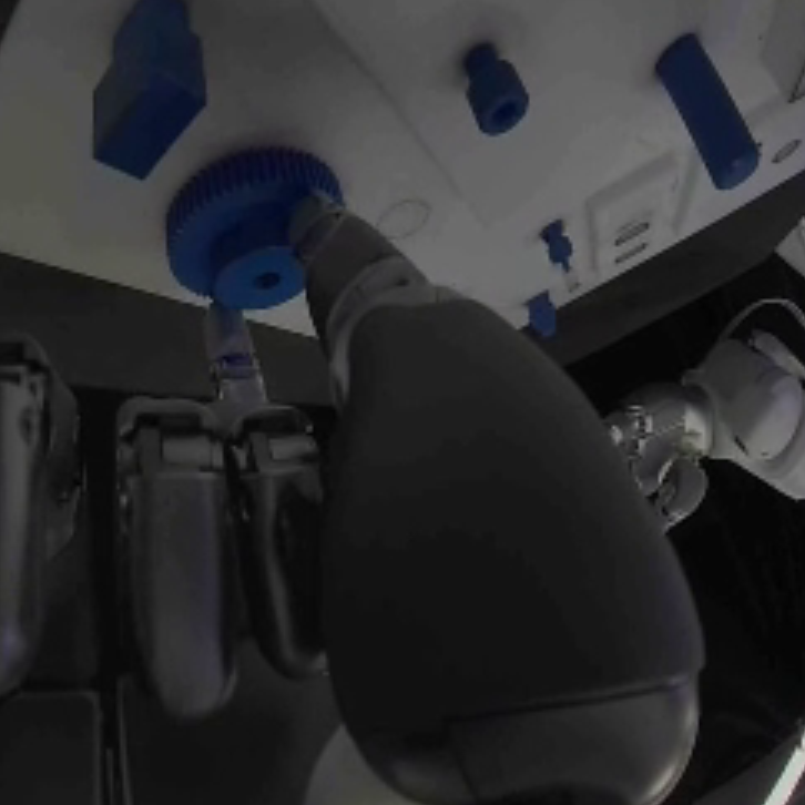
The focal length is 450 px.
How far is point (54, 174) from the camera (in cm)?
10.6
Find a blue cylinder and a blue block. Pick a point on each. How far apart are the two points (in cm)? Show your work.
Blue cylinder: pixel (720, 131), depth ≈ 9.5 cm
Blue block: pixel (154, 88), depth ≈ 6.8 cm
Offset in the image plane ≈ 14.0 cm
Depth offset = 9.5 - 6.8 = 2.7 cm
Straight-line distance = sqrt(offset in the image plane^2 + depth offset^2) = sqrt(14.0^2 + 2.7^2) = 14.3 cm
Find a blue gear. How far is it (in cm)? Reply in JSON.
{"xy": [231, 221], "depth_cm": 12.6}
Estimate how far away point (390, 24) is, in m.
0.087
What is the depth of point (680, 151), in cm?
18.4
